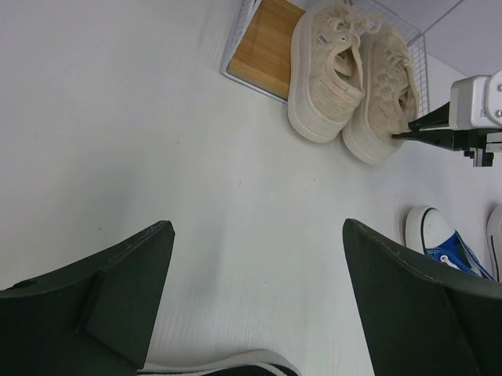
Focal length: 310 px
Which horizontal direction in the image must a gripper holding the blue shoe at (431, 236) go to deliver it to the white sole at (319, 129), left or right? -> Left.
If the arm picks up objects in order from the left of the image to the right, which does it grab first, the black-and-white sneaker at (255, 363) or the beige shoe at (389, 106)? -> The black-and-white sneaker.
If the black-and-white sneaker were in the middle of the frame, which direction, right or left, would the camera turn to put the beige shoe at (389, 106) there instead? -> Right.
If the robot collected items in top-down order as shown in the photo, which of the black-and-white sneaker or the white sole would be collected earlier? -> The white sole.
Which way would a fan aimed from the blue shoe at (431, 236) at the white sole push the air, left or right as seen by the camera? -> Left.
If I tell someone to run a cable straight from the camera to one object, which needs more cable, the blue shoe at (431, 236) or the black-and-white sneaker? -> The blue shoe.
